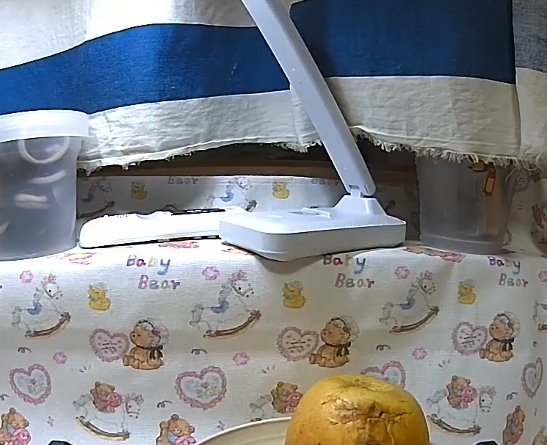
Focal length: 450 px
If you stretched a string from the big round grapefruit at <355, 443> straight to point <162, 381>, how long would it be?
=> 15.0 centimeters.
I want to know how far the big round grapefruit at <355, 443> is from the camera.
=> 20.5 centimeters.
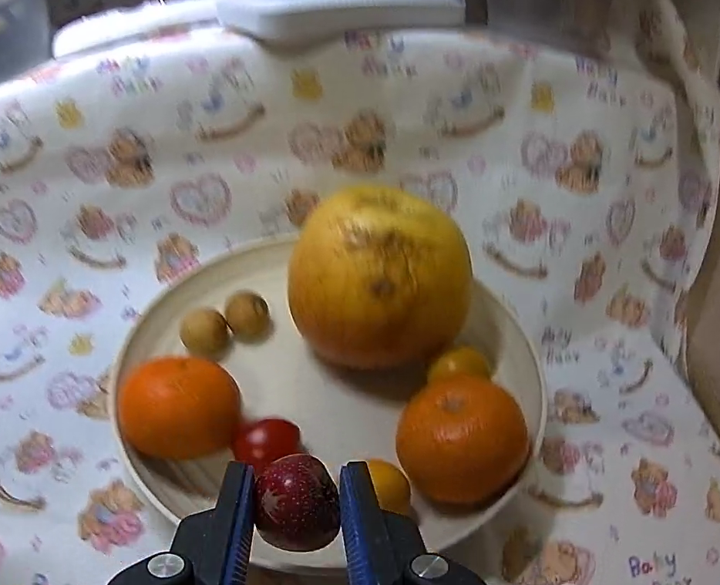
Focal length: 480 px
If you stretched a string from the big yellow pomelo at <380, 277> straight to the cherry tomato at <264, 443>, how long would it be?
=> 7.7 centimeters.
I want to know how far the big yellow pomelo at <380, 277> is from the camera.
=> 18.5 centimeters.
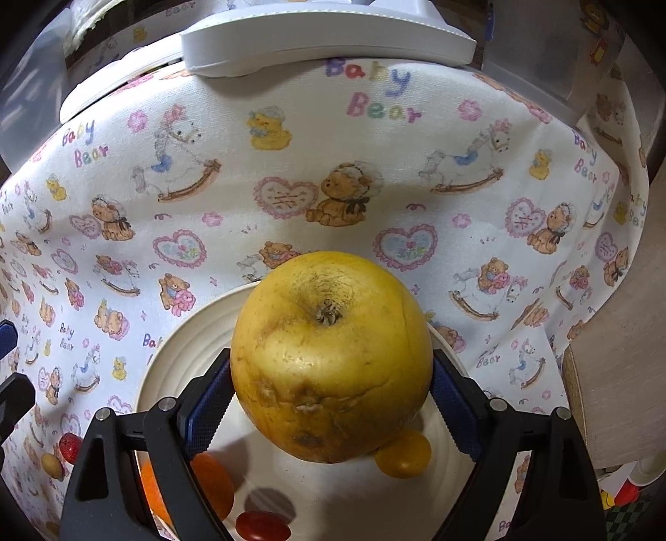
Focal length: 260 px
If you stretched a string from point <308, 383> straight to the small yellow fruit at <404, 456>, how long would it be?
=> 7.7 centimeters.
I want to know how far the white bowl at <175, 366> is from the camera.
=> 12.6 centimeters.
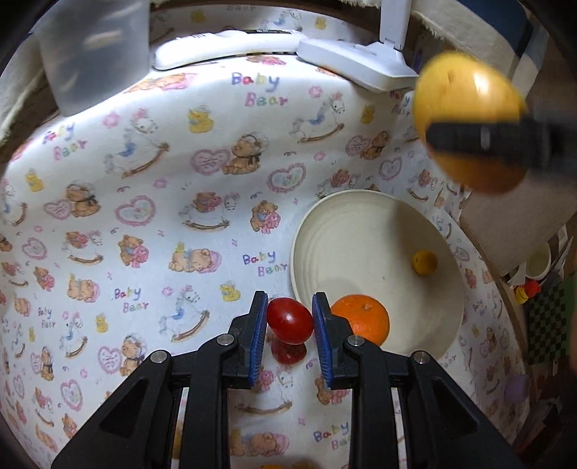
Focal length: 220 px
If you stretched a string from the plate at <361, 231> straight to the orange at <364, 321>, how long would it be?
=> 11.2 centimeters.
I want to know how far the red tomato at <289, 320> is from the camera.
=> 10.6 centimeters.
